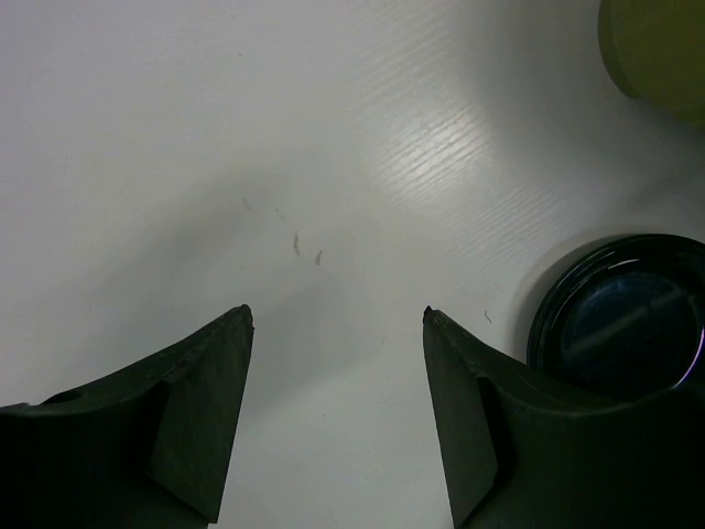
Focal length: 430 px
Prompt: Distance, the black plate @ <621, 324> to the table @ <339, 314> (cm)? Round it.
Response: about 19 cm

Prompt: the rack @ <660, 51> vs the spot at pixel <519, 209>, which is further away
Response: the spot at pixel <519, 209>

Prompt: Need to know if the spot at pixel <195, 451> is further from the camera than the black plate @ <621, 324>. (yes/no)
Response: no

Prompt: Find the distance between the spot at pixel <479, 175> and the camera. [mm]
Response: about 271 mm

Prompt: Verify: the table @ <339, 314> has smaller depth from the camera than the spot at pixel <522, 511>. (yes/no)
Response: no

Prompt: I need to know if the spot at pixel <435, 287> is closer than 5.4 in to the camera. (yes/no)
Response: no

